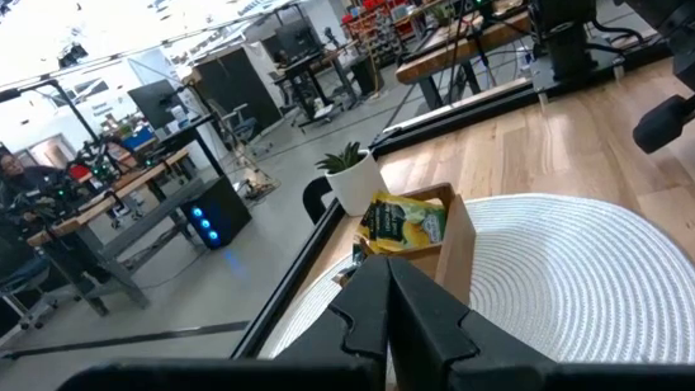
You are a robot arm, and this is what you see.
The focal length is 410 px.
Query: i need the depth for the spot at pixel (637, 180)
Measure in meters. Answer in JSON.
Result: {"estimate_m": 0.371}
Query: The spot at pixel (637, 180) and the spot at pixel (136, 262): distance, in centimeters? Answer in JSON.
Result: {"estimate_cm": 430.5}
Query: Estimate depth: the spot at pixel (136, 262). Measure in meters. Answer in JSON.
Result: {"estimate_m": 3.953}
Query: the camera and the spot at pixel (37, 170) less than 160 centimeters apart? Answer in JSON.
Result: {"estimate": false}
